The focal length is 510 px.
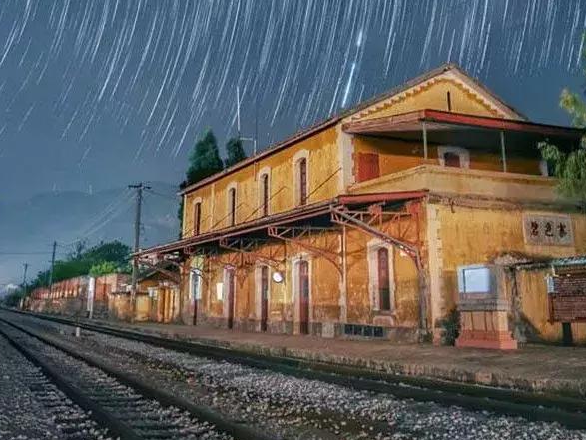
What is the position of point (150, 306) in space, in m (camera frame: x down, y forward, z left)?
(6.33, 36.97, 10.47)

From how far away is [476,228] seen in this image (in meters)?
15.7

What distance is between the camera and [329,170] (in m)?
19.5

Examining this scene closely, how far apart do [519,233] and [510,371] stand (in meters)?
8.43

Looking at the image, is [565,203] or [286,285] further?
[286,285]

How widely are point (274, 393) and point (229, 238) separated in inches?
614

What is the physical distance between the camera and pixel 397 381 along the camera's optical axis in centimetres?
912

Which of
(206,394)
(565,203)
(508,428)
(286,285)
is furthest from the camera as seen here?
(286,285)

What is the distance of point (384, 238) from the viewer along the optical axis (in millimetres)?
15701

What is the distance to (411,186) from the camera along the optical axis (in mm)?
15807

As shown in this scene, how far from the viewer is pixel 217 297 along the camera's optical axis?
2680cm

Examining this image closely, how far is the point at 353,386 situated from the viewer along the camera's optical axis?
27.4ft

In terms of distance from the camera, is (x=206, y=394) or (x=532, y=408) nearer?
(x=532, y=408)

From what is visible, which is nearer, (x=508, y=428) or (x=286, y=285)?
(x=508, y=428)

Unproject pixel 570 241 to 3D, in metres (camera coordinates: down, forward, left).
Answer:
(0.72, 17.11, -9.34)

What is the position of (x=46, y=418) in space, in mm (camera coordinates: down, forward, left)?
(2331, 5933, 2902)

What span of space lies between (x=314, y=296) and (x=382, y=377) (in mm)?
10214

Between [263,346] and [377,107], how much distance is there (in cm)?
1011

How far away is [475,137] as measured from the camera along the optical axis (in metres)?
19.0

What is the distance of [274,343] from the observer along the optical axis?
15760mm

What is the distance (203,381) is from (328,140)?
12666 millimetres

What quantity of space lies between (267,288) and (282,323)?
2265 millimetres

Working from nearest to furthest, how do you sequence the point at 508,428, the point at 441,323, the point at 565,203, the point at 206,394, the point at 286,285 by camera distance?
1. the point at 508,428
2. the point at 206,394
3. the point at 441,323
4. the point at 565,203
5. the point at 286,285
